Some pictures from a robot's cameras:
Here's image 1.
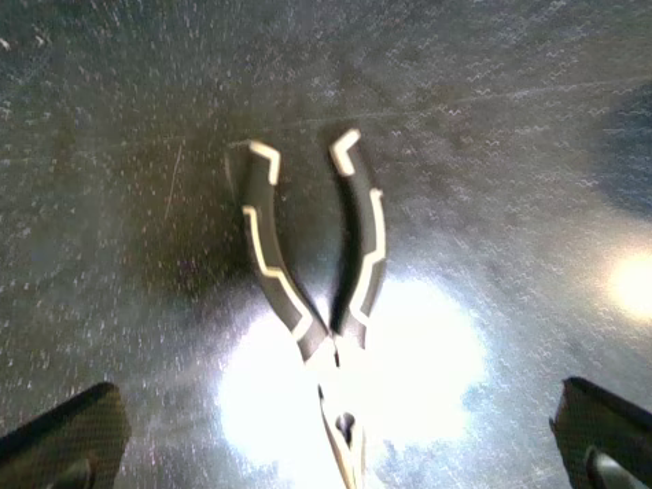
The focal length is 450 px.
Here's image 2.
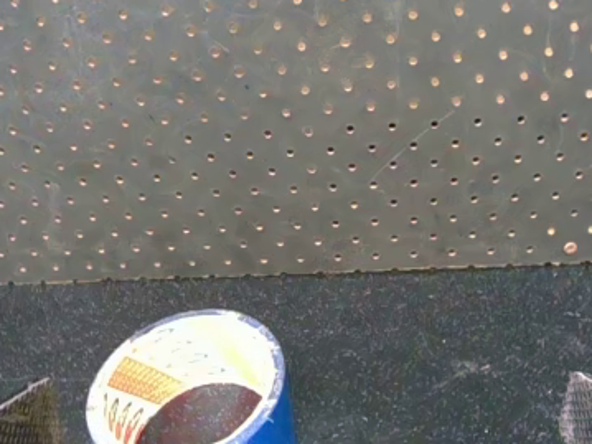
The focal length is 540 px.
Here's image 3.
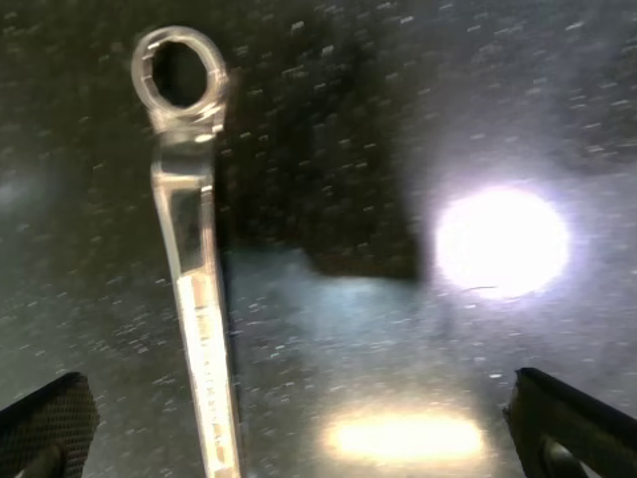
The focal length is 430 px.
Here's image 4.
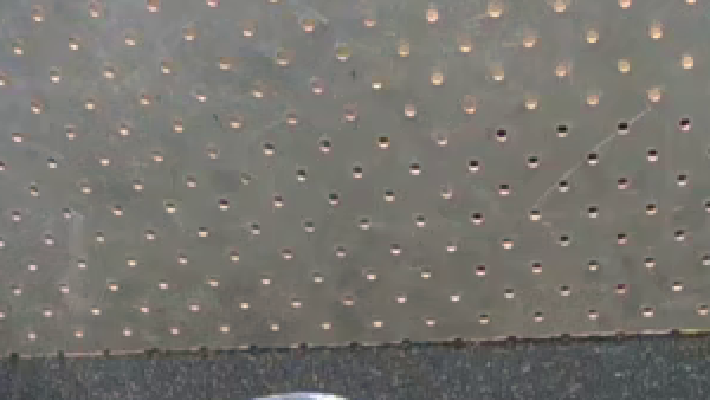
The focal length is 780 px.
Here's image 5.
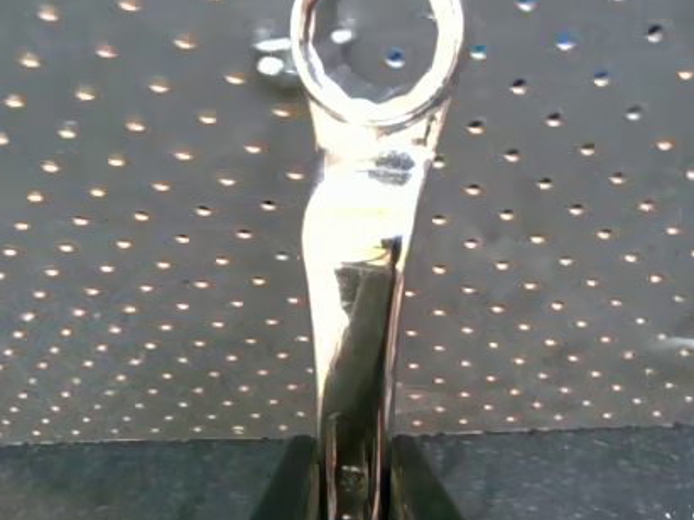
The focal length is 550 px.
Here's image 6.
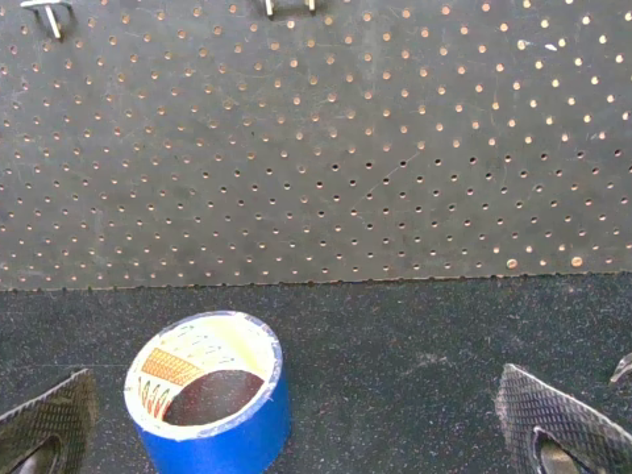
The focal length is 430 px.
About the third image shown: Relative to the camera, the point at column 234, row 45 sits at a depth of 11.1 cm.
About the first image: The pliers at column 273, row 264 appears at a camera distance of 18.8 cm.
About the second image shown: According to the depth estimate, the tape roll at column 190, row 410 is 29.0 cm from the camera.
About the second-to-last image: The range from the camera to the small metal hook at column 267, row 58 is 17.3 cm.
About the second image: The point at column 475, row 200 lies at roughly 34.7 cm from the camera.
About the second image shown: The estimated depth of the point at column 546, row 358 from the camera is 29.5 cm.
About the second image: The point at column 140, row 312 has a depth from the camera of 36.9 cm.
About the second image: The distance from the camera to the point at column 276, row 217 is 36.8 cm.
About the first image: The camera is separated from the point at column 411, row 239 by 20.9 cm.
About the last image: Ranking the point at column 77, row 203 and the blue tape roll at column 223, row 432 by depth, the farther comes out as the point at column 77, row 203.
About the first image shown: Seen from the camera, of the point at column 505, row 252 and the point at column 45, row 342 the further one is the point at column 505, row 252.
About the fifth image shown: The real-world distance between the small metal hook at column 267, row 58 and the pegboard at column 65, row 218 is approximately 11.0 cm.
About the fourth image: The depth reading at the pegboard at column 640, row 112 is 31.8 cm.
